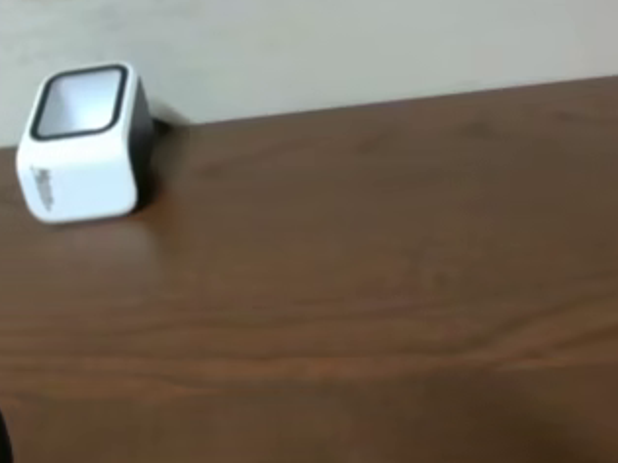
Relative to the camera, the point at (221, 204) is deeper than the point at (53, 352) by 5 inches.
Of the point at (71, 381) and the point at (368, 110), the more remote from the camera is the point at (368, 110).
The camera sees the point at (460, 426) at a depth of 11 inches.
